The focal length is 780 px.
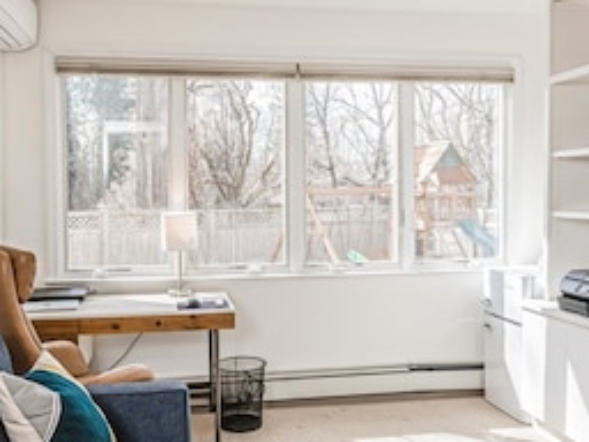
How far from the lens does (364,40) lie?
16.2ft

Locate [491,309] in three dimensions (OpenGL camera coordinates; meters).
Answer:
(1.20, -0.55, -4.86)

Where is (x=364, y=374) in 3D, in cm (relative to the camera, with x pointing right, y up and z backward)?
(44, -98, -494)

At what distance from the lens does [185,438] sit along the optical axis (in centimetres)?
260

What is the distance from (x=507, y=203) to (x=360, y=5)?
156cm

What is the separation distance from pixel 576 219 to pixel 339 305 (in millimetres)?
1491

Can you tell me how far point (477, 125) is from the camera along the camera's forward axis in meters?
5.18

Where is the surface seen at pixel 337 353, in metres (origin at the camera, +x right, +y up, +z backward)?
(0.26, -0.84, -4.90)

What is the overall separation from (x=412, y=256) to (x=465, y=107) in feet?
3.35

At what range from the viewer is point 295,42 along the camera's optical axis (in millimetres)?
4853

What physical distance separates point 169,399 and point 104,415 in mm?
226

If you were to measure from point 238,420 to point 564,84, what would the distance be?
2536mm

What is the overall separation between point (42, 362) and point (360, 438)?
2.21 meters

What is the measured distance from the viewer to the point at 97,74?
4.59m

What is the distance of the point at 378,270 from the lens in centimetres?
500

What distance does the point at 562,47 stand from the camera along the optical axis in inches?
166

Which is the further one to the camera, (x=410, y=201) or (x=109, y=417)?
(x=410, y=201)

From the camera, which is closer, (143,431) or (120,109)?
(143,431)

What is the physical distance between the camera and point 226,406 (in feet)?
14.6

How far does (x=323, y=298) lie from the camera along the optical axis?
4.89m
